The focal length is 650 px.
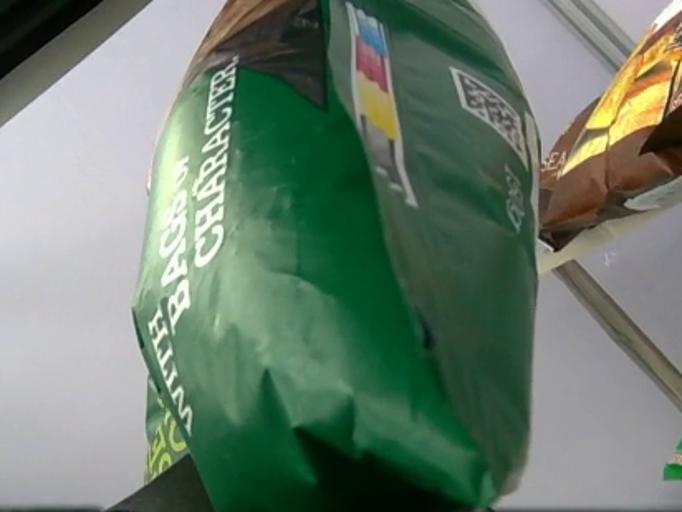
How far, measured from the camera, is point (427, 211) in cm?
8.1

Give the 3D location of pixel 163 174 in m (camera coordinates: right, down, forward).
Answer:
(-0.026, -0.012, 0.096)

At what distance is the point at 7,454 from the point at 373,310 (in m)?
0.814

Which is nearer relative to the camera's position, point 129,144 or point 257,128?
point 257,128

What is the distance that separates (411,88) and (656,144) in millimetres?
320

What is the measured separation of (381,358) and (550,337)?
0.778 metres

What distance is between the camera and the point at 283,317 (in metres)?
0.069

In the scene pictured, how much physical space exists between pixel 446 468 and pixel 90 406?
30.52 inches

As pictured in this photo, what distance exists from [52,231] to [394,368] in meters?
0.819

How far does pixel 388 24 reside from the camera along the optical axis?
0.100 meters

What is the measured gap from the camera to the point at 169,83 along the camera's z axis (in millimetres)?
842

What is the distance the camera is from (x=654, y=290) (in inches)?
32.01

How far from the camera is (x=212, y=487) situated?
7.3 cm

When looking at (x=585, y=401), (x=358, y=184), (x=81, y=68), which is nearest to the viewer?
(x=358, y=184)

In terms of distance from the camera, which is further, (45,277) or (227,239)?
(45,277)

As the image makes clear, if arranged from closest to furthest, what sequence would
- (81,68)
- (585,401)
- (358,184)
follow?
(358,184)
(585,401)
(81,68)

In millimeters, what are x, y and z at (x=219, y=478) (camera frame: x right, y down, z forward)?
(-14, 25, 71)

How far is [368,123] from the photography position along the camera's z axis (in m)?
0.085

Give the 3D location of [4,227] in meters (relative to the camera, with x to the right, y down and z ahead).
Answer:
(-0.422, -0.036, 0.794)

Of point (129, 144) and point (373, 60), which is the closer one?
point (373, 60)

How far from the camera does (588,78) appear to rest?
0.853 m

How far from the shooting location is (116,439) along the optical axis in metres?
0.746

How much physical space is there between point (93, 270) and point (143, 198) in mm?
109
